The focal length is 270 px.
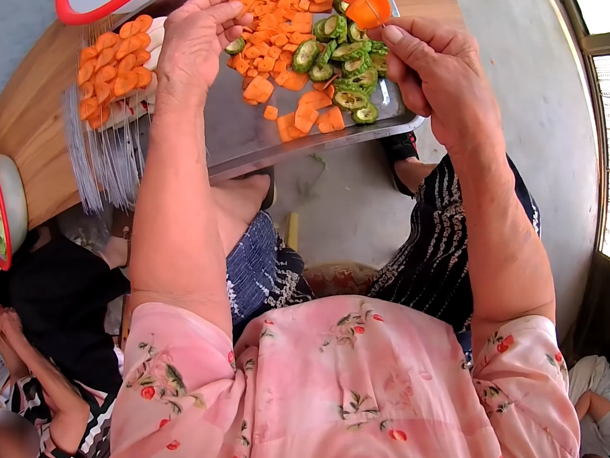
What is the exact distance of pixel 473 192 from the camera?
0.616ft

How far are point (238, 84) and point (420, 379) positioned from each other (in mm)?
414

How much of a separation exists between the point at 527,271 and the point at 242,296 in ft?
0.99

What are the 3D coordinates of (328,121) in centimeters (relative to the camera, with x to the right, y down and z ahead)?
(3.1, -14.5, 34.8)

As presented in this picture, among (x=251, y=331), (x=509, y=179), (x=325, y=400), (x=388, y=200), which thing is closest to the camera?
(x=509, y=179)

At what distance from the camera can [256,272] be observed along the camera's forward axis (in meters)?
0.33

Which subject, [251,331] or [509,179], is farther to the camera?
[251,331]

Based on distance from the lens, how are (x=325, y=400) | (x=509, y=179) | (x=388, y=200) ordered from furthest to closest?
(x=388, y=200), (x=325, y=400), (x=509, y=179)

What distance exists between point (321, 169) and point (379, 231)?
0.23m

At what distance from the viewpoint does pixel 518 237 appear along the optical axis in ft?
0.58

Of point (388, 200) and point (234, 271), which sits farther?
point (388, 200)

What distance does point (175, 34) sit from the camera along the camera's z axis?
0.565 feet

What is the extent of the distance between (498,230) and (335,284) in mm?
301

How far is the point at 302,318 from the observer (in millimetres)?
314

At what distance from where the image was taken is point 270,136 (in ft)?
1.20

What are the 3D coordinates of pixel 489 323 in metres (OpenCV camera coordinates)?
(0.191, 0.100, 0.225)

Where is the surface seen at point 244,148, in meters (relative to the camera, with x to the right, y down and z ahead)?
(-0.090, -0.117, 0.384)

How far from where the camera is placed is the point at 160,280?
20.3 centimetres

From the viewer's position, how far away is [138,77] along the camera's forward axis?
0.882 feet

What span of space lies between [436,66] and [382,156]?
0.51m

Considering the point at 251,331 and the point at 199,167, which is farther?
the point at 251,331

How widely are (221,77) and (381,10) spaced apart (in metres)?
0.27

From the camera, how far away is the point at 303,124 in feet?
1.16
